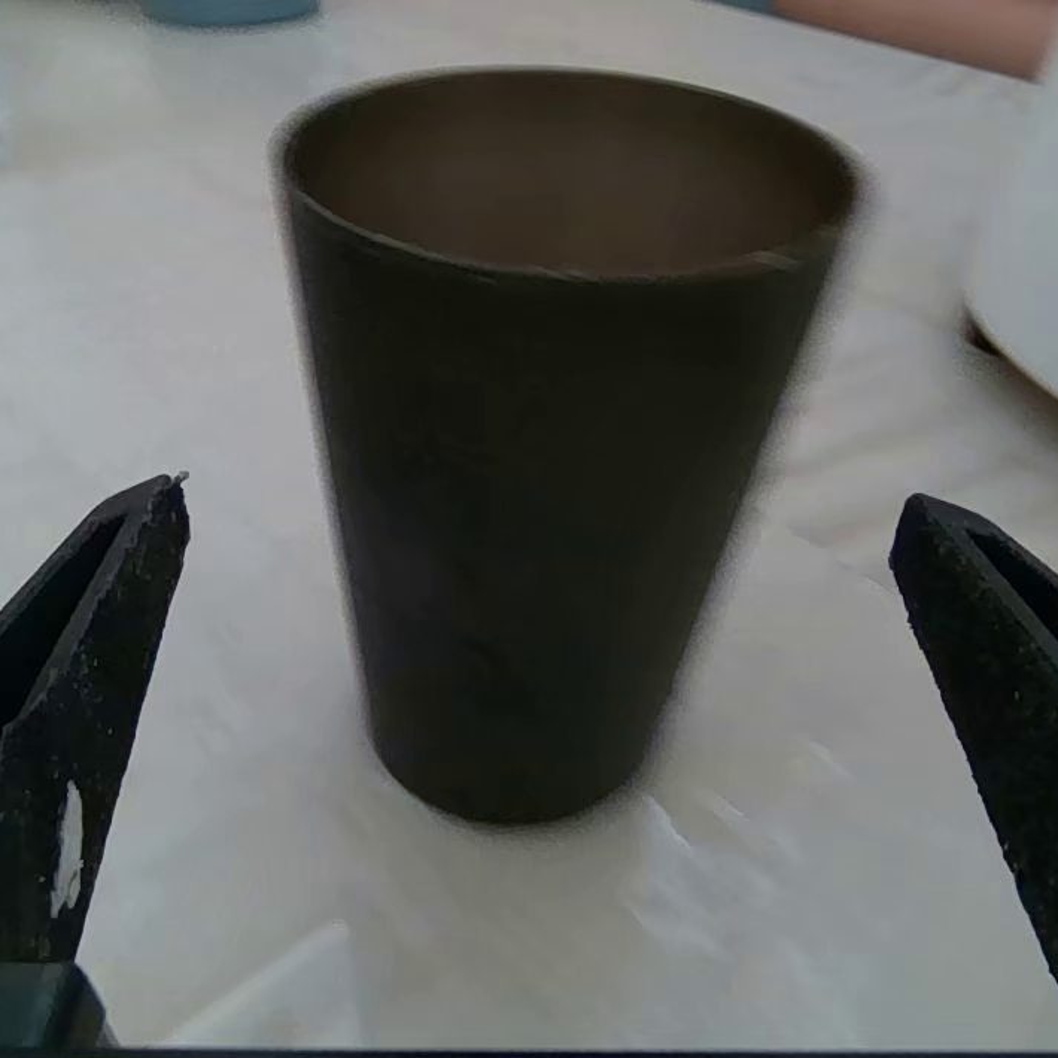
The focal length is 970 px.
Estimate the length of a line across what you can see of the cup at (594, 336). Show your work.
True size ≈ 12.2 cm
Edges: (550, 69), (660, 732)
Size in pixels = √((660 - 550)² + (732 - 69)²) = 672 px
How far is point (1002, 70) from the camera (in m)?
0.606
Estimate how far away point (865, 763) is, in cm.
20.5
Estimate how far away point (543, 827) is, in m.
0.192
